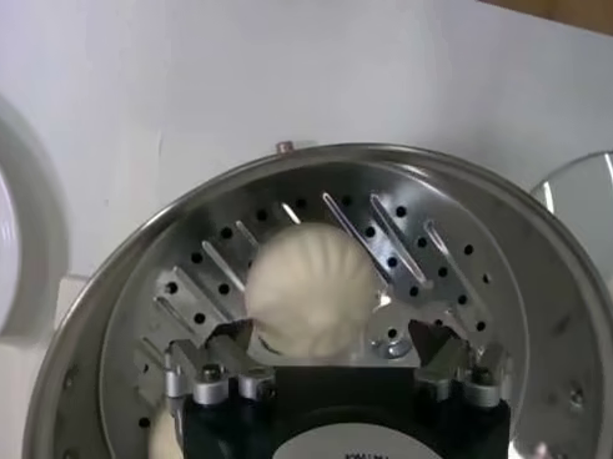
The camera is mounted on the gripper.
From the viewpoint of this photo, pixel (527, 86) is 41.3 centimeters away.
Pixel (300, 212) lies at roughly 24.9 centimeters from the camera.
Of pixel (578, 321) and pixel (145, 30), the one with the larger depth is pixel (145, 30).
